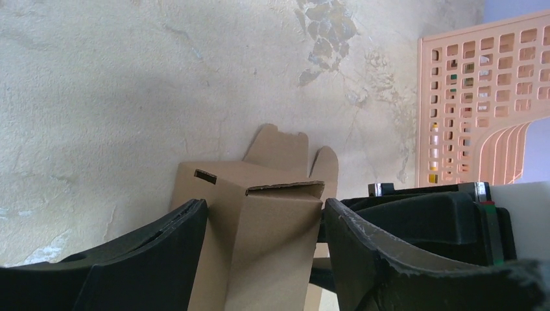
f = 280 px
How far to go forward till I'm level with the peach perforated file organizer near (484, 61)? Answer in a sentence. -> The along-axis distance from the fingertips to the peach perforated file organizer near (484, 61) works out to 26.8cm.
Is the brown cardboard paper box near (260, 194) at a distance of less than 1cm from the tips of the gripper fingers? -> no
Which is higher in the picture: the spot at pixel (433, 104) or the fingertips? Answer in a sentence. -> In the picture, the spot at pixel (433, 104) appears higher than the fingertips.
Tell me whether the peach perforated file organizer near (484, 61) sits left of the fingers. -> no
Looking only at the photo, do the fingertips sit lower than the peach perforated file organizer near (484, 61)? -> Yes.
